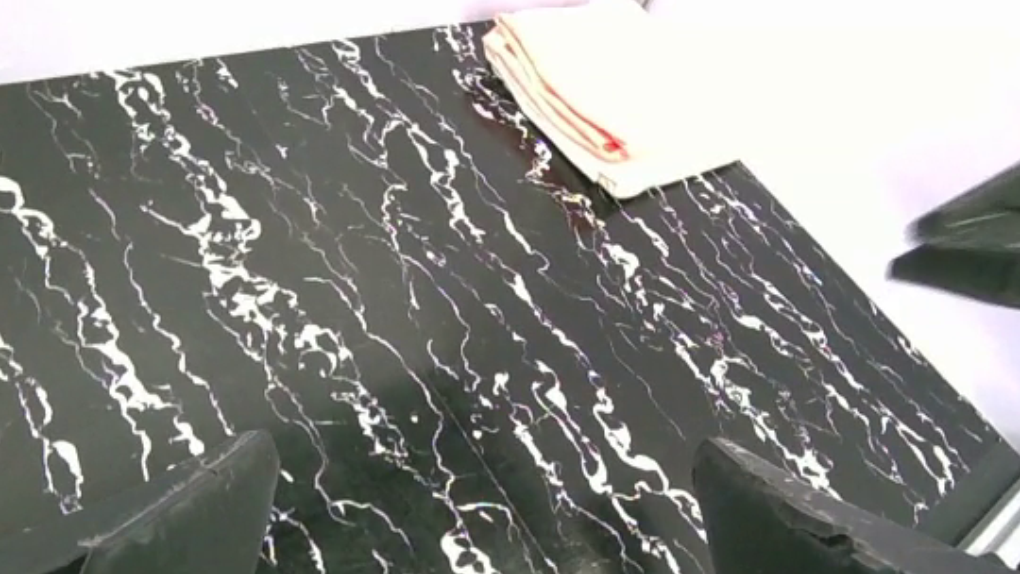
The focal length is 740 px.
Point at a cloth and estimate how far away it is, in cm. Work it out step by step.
Position in the image: (594, 72)
Edge pixels: (550, 8), (673, 181)
Apparent span = √((673 - 550)² + (181 - 8)²) = 212 px
Real span ≈ 23.4 cm
Depth = focal length · real span / apparent span = 740 · 23.4 / 212 = 81.7 cm
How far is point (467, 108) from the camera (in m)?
0.763
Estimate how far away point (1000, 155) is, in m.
0.717
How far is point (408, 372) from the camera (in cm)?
56.9
